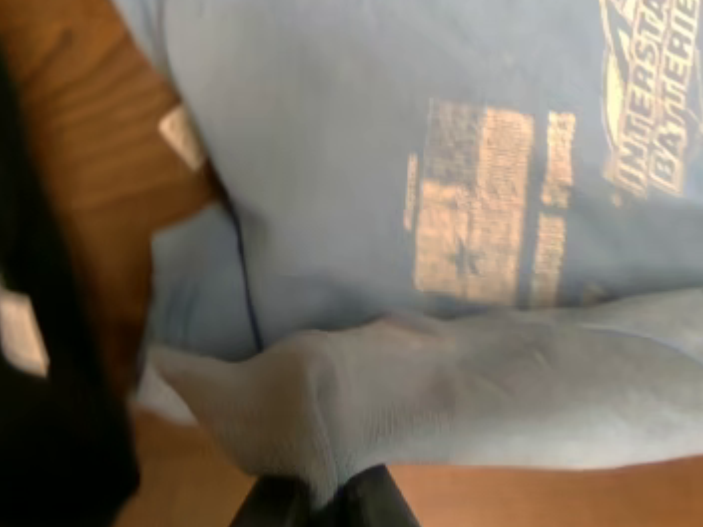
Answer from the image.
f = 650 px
Camera-to-spot at (290, 314) range? Report lengths in cm. No need to be exact. Spell it out.
Thirty centimetres.
Between the spot at (664, 98) and the spot at (690, 254), how far is it? Report lengths in cm. No need to be exact. Spell it out.
Eight centimetres.
what is distance of the spot at (582, 310) to the camera
Report lengths in cm. No need to be exact. Spell it out.
Thirty-one centimetres.
Would the spot at (468, 244) be more than 20 centimetres from the camera in this shot? Reply YES or NO.
YES.
From where this photo was taken, how far away is the spot at (72, 116)? Report lengths in cm. No need to be exact. Spell it out.
Twenty-nine centimetres.
Can you tell how far the spot at (664, 98) is from the camera? Report lengths in cm. No need to be exact. Spell it out.
Thirty-one centimetres.
What is the distance between the spot at (582, 310) and the spot at (468, 244), measured point to point? Report lengths in cm. No need to be exact. Spell it out.
Six centimetres.
Give me the depth of the spot at (214, 524). Report lengths in cm. No need to be exact. Spell it out.
Thirty-one centimetres.
